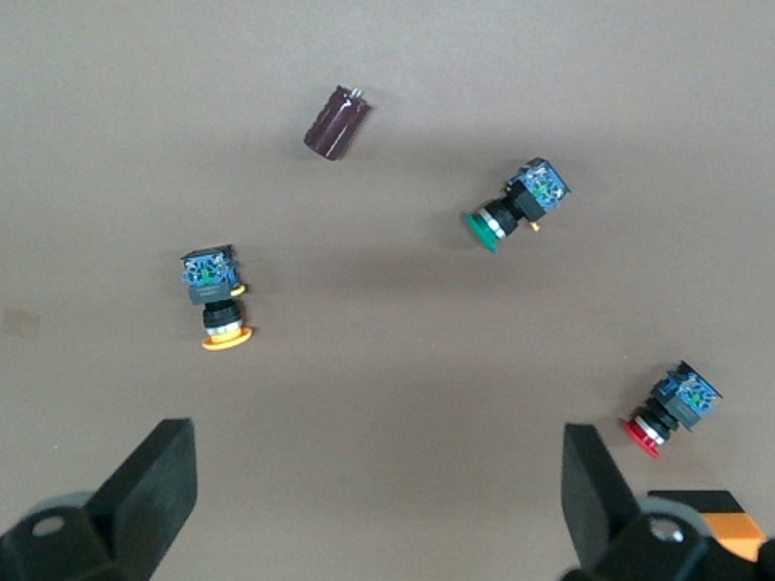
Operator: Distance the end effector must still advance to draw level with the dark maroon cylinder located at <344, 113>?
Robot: 315 millimetres
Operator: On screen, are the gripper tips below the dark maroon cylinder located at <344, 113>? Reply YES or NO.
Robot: YES
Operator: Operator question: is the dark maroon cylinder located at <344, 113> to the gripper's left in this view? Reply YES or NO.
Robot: YES
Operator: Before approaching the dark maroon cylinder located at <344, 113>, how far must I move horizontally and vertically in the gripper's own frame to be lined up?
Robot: left: 46 millimetres, up: 95 millimetres
